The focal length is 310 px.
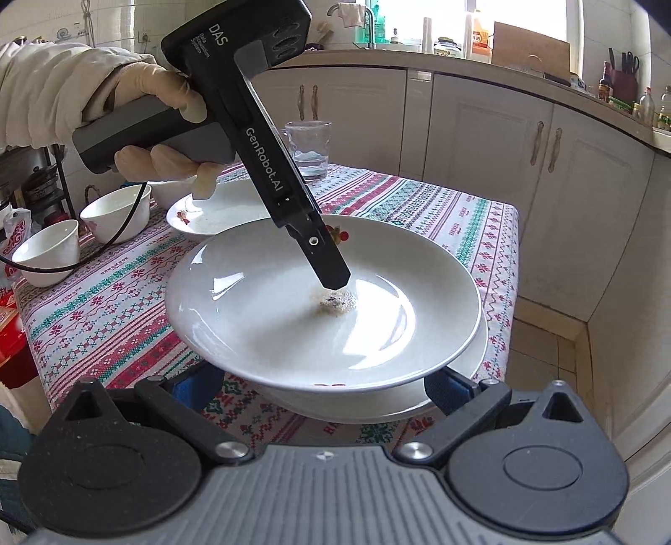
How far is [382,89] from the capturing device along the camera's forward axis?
33.99 inches

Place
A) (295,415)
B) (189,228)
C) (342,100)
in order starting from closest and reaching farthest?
1. (295,415)
2. (189,228)
3. (342,100)

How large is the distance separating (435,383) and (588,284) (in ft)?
3.575

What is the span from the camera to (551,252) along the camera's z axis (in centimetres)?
82.8

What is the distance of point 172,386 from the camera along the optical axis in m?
0.095

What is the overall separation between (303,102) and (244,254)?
108.2 centimetres

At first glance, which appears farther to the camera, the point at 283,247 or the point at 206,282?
the point at 283,247

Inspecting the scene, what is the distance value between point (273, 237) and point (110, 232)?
276 millimetres

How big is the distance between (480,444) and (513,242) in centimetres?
37.8

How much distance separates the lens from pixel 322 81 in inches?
37.24

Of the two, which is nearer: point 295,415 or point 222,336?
point 222,336

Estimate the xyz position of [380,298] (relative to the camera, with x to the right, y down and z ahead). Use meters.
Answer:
(0.034, 0.006, 0.186)

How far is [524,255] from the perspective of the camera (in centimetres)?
89.6

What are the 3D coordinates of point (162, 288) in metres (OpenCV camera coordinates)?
(-0.156, 0.001, 0.275)

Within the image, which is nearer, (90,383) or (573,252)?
(90,383)

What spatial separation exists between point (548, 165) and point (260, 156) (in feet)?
3.109

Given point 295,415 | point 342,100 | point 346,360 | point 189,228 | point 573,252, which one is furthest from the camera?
point 342,100

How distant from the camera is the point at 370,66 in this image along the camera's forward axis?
0.830m

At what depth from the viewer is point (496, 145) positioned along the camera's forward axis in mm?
772

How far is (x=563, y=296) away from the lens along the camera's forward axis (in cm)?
86.9

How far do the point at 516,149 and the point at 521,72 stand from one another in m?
0.244

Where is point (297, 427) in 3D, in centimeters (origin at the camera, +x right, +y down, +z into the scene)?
(-1.5, 8.0, 16.8)

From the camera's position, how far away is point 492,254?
322 millimetres
